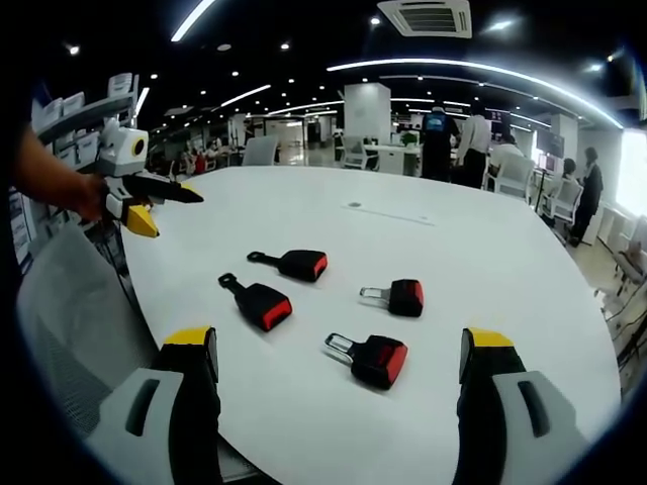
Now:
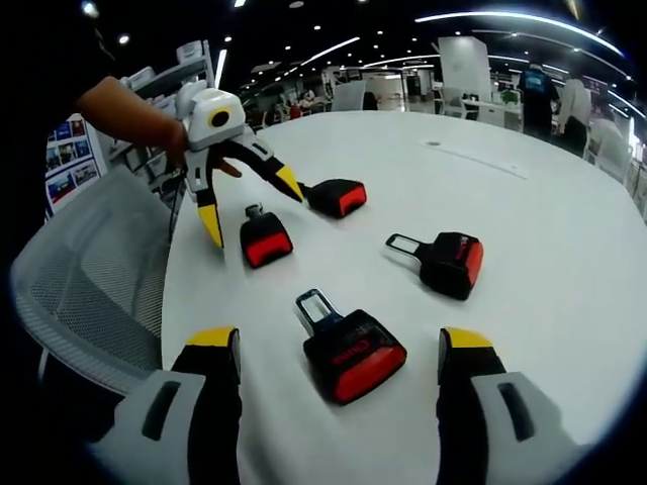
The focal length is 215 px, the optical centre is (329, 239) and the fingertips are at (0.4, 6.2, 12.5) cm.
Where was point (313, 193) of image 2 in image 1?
[281, 262]
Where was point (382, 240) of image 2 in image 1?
[356, 293]
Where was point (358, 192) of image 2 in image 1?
[323, 260]
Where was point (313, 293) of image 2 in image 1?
[334, 336]
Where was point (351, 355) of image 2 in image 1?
[385, 356]
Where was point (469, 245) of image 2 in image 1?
[413, 285]
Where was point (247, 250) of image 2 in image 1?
[261, 318]
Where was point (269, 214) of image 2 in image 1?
[257, 285]
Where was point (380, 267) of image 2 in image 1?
[361, 310]
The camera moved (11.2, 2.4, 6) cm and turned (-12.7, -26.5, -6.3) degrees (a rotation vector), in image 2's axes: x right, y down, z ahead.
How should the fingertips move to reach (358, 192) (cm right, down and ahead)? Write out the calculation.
In image 1: (323, 260)
Lens distortion: small
Without the rotation = (323, 260) rotated by (12.7, 26.5, 6.3) degrees = (429, 216)
Parallax in x = 429 - 358 = 71 px
Pixels from centre = 429 - 329 = 100 px
Depth = (focal length * move right - pixels from centre * move ahead) / parallax = (215 * 11.2 - 100 * 6) / 71 = (2408 - 600) / 71 = 1808 / 71 = 25.5 cm
Right of the camera = (x - centre x) * depth / focal length = (358 - 329) * 25.5 / 215 = 3.4 cm
Down from the camera = (y - centre y) * depth / focal length = (192 - 239) * 25.5 / 215 = -5.6 cm
From the fingertips = (right, down, depth) - fingertips = (3.4, -5.6, 25.5) - (0.4, 6.2, 12.5) = (3.0, -11.8, 13.0) cm
Between the fingers? no
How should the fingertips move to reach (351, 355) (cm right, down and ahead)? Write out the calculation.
In image 1: (385, 356)
Lens distortion: large, but it mostly cancels out here
Without the rotation = (385, 356) rotated by (12.7, 26.5, 6.3) degrees = (488, 331)
Parallax in x = 488 - 351 = 137 px
Pixels from centre = 488 - 329 = 159 px
Depth = (focal length * move right - pixels from centre * move ahead) / parallax = (215 * 11.2 - 159 * 6) / 137 = (2408 - 954) / 137 = 1454 / 137 = 10.6 cm
Right of the camera: about 1.2 cm
Down from the camera: about 6.4 cm
From the fingertips = (right, down, depth) - fingertips = (1.2, 6.4, 10.6) - (0.4, 6.2, 12.5) = (0.8, 0.2, -1.9) cm
Between the fingers? yes
